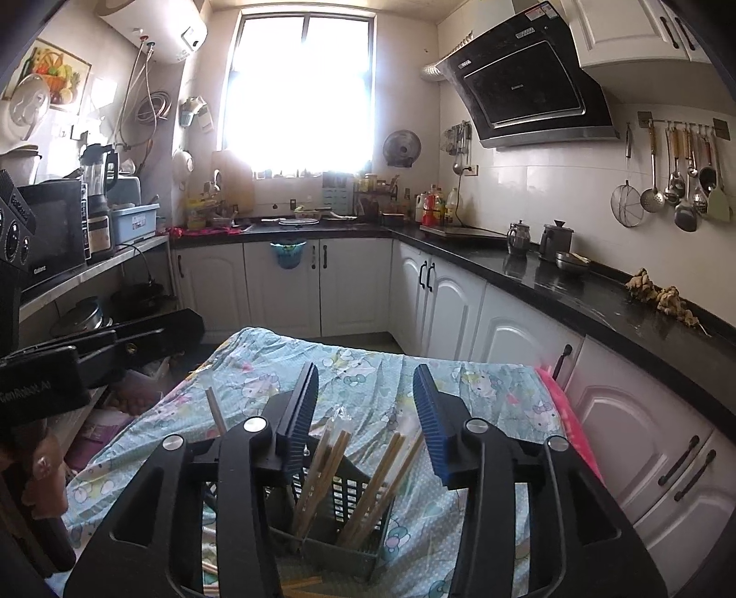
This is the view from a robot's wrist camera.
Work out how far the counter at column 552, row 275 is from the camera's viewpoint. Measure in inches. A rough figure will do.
29 in
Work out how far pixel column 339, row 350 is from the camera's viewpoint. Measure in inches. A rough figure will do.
26 in
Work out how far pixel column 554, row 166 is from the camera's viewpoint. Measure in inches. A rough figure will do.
39 in
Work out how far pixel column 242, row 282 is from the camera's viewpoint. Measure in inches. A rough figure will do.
56 in
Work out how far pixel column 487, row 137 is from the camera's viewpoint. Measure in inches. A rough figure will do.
51 in
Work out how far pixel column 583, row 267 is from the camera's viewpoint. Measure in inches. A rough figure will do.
29 in
